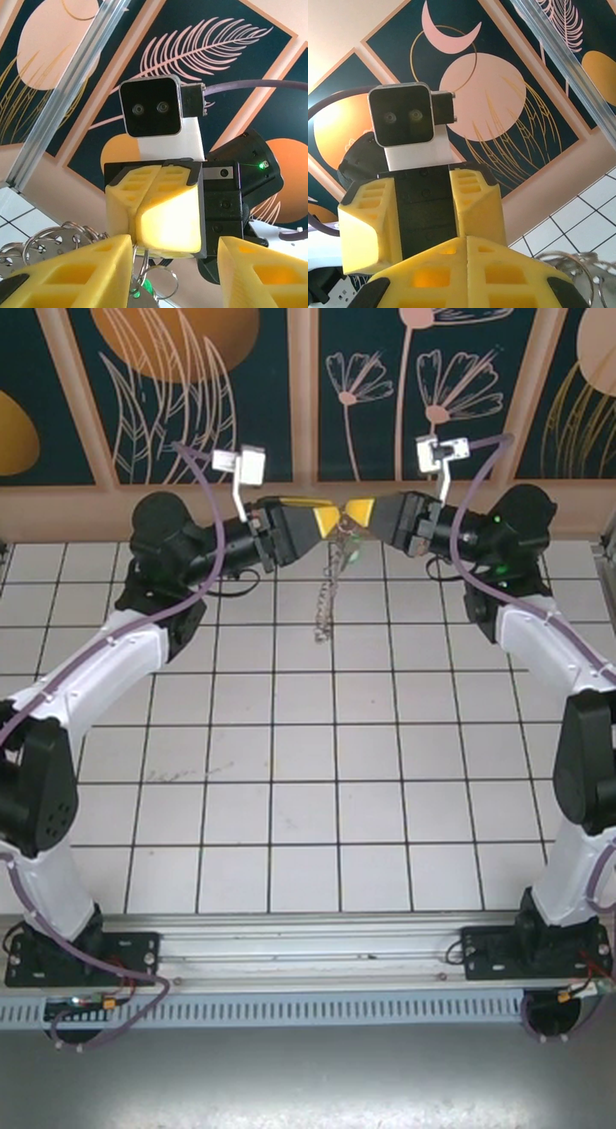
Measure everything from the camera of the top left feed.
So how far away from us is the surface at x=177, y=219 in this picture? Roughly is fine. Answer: 12cm or so.
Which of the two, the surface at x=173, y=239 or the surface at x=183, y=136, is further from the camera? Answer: The surface at x=183, y=136 lies farther out.
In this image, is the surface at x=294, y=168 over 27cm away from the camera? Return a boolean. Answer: True
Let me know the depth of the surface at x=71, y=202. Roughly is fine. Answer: Roughly 76cm from the viewpoint.
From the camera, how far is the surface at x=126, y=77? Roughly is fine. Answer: Depth: 68cm.
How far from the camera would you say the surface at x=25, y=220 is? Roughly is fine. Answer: 63cm, roughly.
